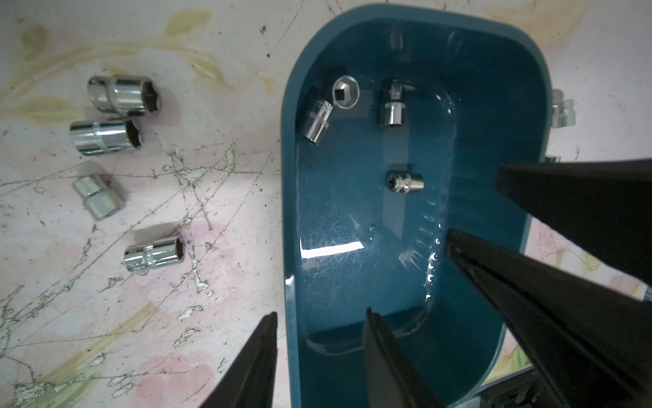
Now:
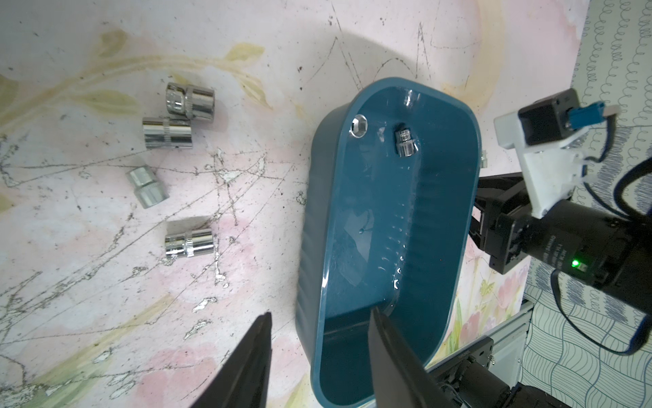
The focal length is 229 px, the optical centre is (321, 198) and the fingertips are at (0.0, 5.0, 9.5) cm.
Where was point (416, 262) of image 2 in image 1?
[454, 262]
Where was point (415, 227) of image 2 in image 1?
[450, 217]
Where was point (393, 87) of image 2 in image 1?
[368, 20]
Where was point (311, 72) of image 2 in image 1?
[279, 31]
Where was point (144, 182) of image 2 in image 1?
[91, 192]
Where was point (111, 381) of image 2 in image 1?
[111, 383]
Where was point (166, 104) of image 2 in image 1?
[92, 102]
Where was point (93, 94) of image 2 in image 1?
[27, 104]
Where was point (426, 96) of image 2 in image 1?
[428, 26]
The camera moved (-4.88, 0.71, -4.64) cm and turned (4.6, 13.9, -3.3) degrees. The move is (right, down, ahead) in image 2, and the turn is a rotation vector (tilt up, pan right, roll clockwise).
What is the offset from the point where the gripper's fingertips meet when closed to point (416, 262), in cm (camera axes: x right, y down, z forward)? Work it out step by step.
In image 1: (454, 262)
Lens distortion: small
With the camera's turn undone = (454, 262) rotated by (-4.6, -13.9, 3.3) degrees = (386, 280)
Parallax in x = 386 - 416 = -30 px
Pixels from centre = 386 - 321 = 65 px
Depth = (focal length * move right - pixels from centre * move ahead) / parallax = (229 * (-4.88) - 65 * (-4.64)) / (-30) = (-1117.52 - (-301.6)) / (-30) = -815.92 / (-30) = 27.2 cm
Right of the camera ~ 11.4 cm
Down from the camera ~ 7.2 cm
From the fingertips = (right, down, depth) - fingertips = (11.4, 7.2, 27.2) - (0.0, 5.0, 9.5) = (11.4, 2.2, 17.7) cm
If I closed now, would that point be between the fingertips? no
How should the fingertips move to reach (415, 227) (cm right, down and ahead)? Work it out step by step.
In image 1: (450, 217)
Lens distortion: small
With the camera's turn undone = (450, 217) rotated by (-4.6, -13.9, 3.3) degrees = (384, 238)
Parallax in x = 384 - 415 = -31 px
Pixels from centre = 384 - 321 = 63 px
Depth = (focal length * move right - pixels from centre * move ahead) / parallax = (229 * (-4.88) - 63 * (-4.64)) / (-31) = (-1117.52 - (-292.32)) / (-31) = -825.2 / (-31) = 26.6 cm
Right of the camera ~ 11.0 cm
Down from the camera ~ 3.2 cm
From the fingertips = (right, down, depth) - fingertips = (11.0, 3.2, 26.6) - (0.0, 5.0, 9.5) = (11.0, -1.8, 17.1) cm
If I closed now, would that point be between the fingertips? no
